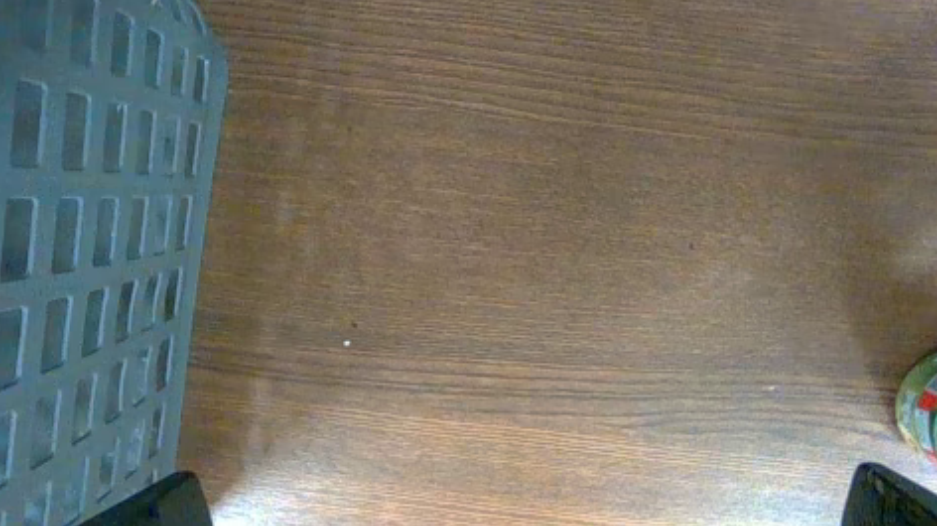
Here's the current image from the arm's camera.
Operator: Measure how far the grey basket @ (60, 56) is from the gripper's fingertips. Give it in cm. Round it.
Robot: 22 cm
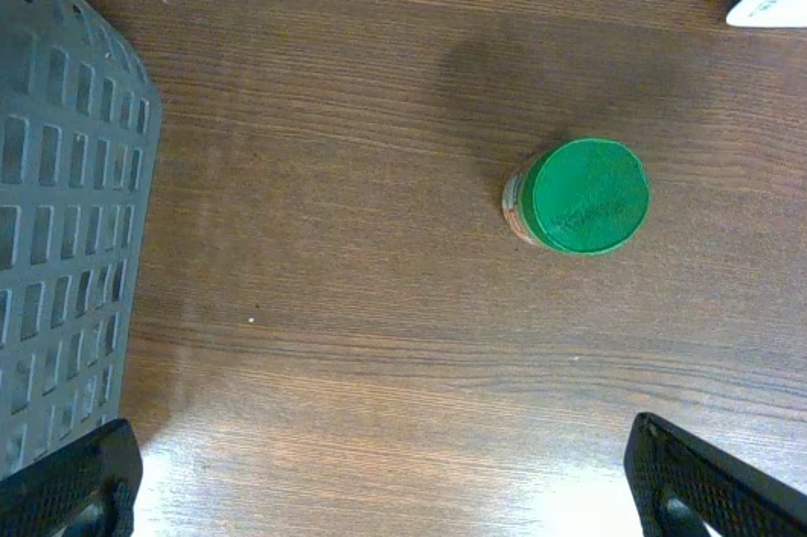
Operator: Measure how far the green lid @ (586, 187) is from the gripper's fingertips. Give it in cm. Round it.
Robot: 23 cm
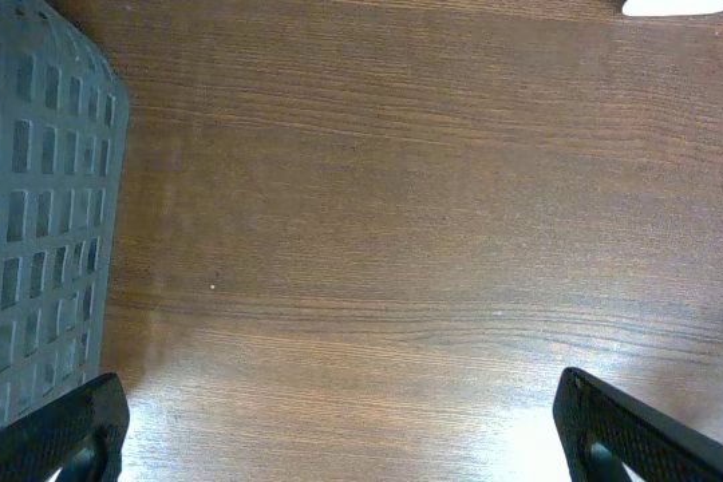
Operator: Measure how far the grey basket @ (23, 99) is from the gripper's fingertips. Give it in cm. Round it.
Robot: 24 cm
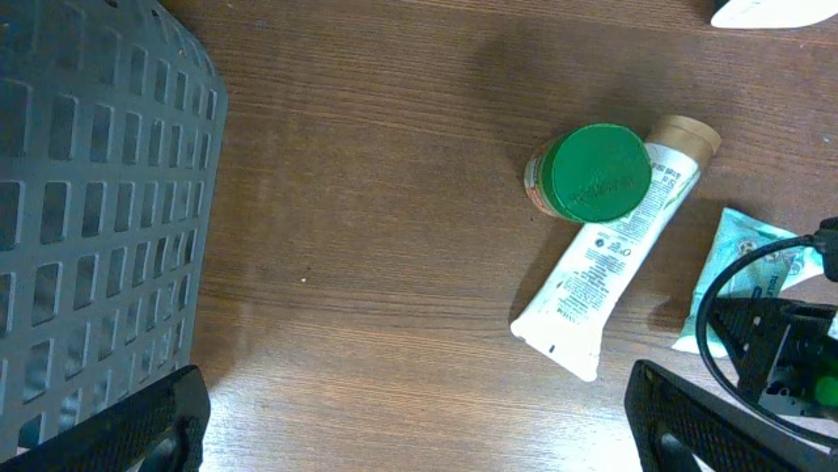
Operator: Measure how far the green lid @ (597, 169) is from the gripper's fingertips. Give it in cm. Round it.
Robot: 23 cm
